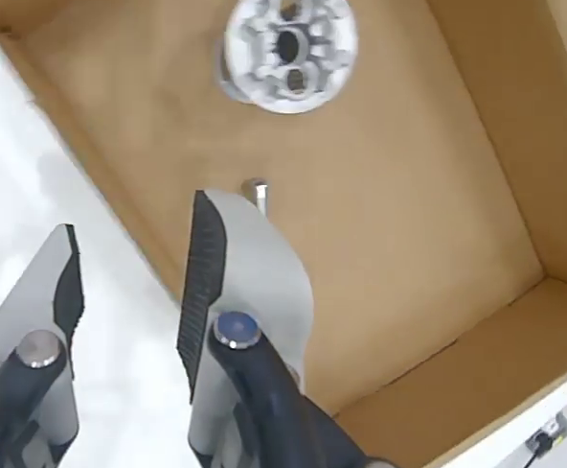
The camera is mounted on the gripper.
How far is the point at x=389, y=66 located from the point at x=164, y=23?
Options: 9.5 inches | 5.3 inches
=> 5.3 inches
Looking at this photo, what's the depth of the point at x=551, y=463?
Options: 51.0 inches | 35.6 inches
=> 51.0 inches
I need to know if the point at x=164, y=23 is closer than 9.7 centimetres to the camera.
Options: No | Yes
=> No
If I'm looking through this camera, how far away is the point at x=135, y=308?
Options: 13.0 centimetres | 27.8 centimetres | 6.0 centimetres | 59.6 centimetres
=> 27.8 centimetres
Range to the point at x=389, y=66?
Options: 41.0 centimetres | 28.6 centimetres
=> 28.6 centimetres
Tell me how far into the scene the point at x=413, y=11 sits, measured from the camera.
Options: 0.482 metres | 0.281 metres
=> 0.281 metres
